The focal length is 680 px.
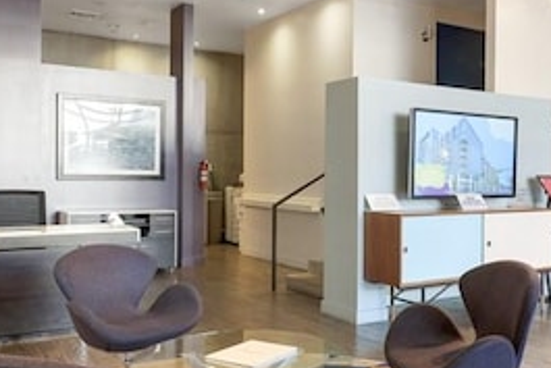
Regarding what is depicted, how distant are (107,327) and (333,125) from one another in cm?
344

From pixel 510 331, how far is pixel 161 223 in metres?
7.11

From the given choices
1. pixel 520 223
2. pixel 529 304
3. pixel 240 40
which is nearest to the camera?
pixel 529 304

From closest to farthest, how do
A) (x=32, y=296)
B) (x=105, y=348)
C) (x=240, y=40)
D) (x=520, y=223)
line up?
1. (x=105, y=348)
2. (x=32, y=296)
3. (x=520, y=223)
4. (x=240, y=40)

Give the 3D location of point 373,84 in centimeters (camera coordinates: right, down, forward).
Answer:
(89, -88, 614)

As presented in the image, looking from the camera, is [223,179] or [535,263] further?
[223,179]

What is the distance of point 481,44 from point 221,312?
17.5 ft

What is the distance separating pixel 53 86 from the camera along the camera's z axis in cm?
912

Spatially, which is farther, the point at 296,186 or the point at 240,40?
the point at 240,40

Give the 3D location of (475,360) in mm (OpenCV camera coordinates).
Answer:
(837, 741, 2753)

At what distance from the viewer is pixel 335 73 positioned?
345 inches

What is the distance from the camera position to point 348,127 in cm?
622

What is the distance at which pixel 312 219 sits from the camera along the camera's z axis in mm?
9209

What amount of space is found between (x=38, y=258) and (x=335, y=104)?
2.90 meters

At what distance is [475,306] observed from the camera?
3.35m

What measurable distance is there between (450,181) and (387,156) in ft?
2.35

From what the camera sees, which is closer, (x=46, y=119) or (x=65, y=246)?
(x=65, y=246)

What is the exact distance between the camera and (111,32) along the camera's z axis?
39.1 feet

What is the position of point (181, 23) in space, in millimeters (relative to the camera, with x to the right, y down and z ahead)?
(-1243, -2161, 9726)

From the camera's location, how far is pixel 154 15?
10553 mm

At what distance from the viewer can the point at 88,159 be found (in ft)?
30.6

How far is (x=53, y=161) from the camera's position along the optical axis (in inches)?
358

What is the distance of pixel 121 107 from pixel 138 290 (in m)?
5.74
